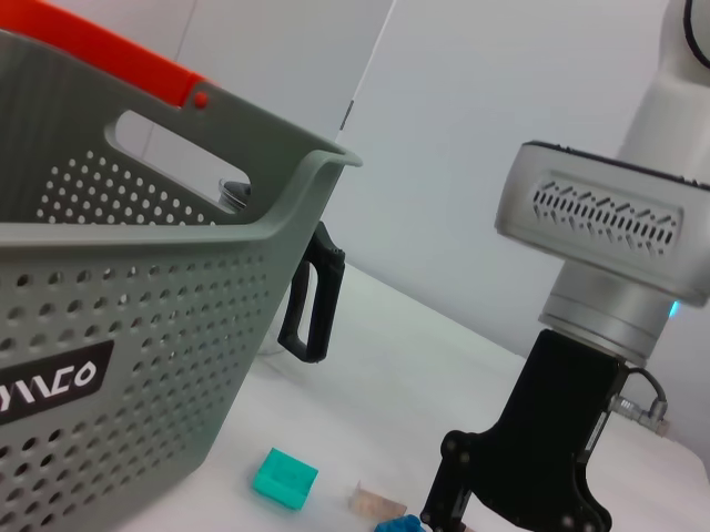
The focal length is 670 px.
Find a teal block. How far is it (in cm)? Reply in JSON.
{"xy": [285, 478], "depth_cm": 39.2}
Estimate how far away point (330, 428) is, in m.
0.488
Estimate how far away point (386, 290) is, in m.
0.902
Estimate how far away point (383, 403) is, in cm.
56.5
